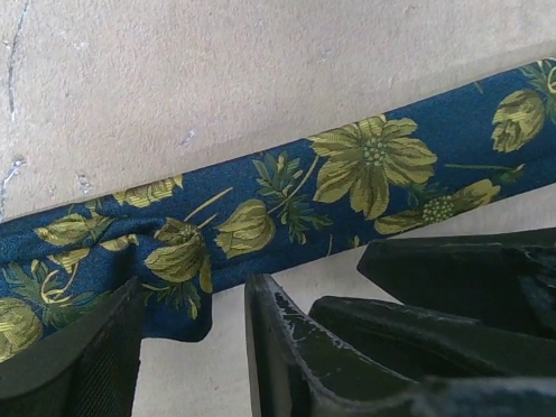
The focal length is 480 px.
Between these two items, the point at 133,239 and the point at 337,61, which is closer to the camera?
the point at 133,239

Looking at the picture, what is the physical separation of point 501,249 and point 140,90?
0.372 ft

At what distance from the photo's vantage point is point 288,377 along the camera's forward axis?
8.0cm

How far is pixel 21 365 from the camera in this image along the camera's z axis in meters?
0.08

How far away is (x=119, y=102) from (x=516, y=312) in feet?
0.42

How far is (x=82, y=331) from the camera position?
0.316 feet

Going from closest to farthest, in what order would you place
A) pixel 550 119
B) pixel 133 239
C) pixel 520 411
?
1. pixel 520 411
2. pixel 133 239
3. pixel 550 119

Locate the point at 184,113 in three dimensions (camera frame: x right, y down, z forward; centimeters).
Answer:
(-3.1, -3.1, 15.7)

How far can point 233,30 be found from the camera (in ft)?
0.51

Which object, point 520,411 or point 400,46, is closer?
point 520,411

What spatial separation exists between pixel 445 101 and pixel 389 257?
5.8 cm

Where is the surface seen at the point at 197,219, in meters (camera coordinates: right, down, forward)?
(-0.026, 0.003, 0.154)

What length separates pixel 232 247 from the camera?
16.0 cm

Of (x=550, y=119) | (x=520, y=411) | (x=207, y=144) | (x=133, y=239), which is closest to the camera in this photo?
(x=520, y=411)

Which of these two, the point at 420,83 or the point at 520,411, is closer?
the point at 520,411

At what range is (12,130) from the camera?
14.2 centimetres

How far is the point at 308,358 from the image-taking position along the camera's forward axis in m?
0.09

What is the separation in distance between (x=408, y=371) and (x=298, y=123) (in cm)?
8.9

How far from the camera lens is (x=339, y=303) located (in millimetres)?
133

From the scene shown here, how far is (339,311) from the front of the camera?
130mm

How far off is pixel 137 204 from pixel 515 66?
150mm

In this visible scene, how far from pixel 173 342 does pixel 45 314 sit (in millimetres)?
54

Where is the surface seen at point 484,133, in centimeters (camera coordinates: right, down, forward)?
(7.1, -2.6, 17.4)
